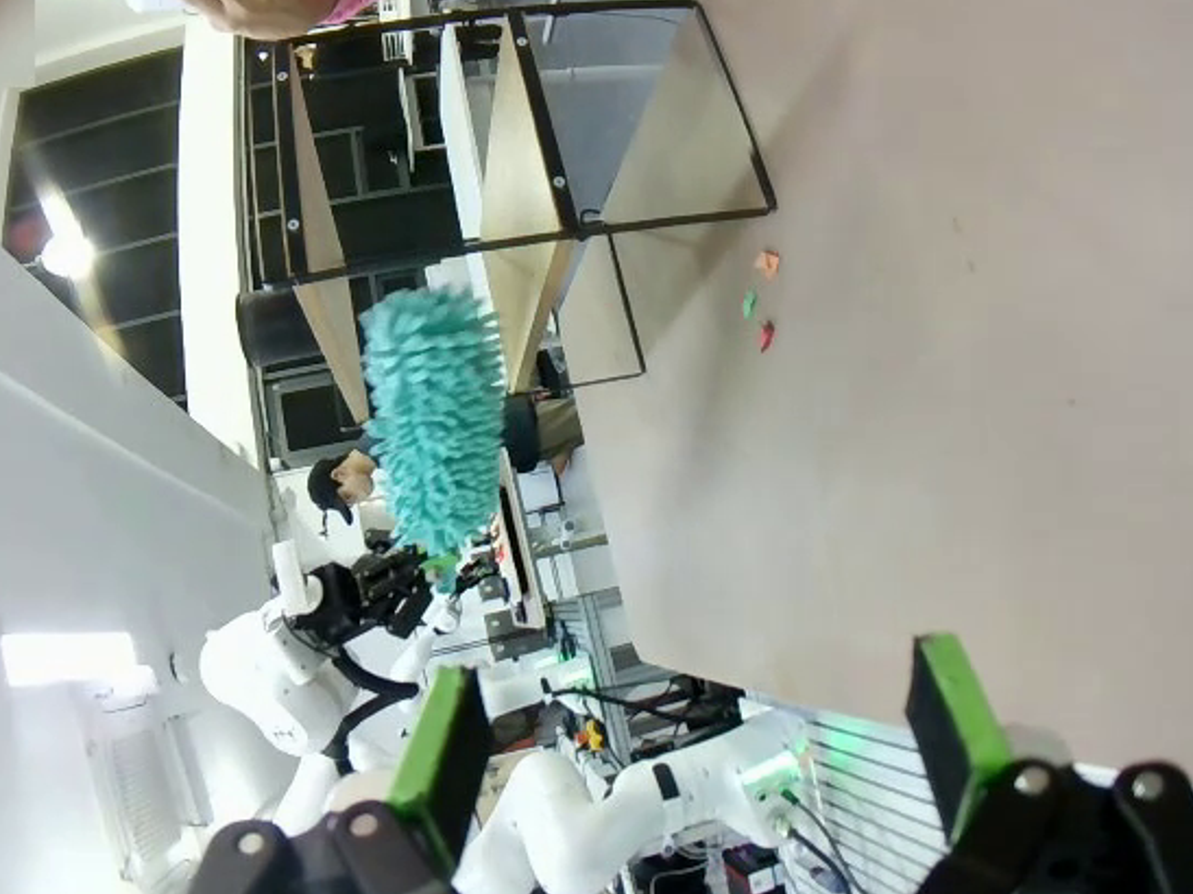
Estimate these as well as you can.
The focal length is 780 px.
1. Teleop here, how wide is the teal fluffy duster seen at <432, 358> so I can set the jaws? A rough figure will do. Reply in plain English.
The width across the teal fluffy duster seen at <432, 358> works out to 0.11 m.
